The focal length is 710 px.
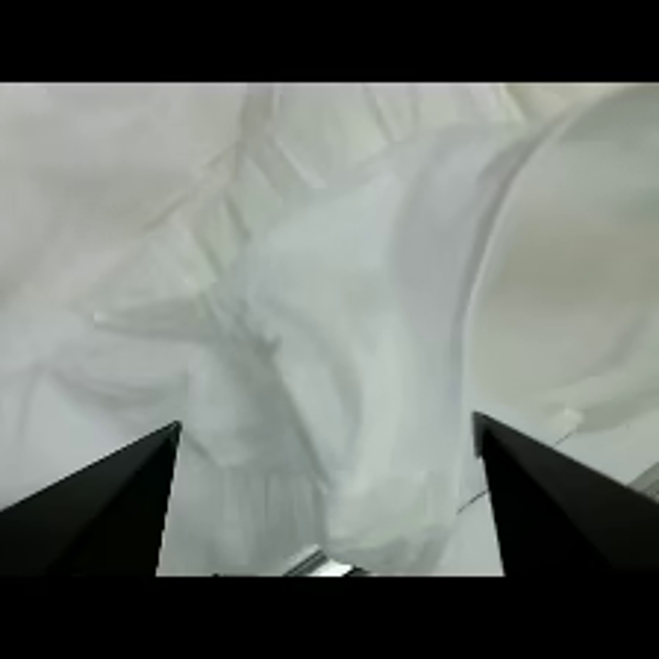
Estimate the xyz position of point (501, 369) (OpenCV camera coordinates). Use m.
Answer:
(0.123, 0.018, 0.446)

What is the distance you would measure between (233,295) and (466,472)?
19.0 centimetres

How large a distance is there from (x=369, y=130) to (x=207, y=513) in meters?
0.239

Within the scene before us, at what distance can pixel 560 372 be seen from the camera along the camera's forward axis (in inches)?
18.27

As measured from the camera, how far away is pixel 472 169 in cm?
42.7

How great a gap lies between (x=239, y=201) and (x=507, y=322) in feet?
0.601

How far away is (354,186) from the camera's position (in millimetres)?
409

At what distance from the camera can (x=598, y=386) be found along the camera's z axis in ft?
1.577

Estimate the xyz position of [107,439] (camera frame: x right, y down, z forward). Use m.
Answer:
(-0.105, 0.052, 0.372)

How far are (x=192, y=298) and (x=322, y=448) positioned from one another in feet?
0.376

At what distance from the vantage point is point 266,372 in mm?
397

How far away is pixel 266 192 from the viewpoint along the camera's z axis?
393 millimetres

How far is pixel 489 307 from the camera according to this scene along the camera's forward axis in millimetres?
439

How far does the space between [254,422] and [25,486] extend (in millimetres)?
125

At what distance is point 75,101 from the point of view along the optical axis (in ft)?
1.210

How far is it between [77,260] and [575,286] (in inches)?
11.98

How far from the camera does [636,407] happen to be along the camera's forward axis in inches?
19.74

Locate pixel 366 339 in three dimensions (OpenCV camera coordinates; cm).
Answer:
(3.5, -0.1, 41.6)
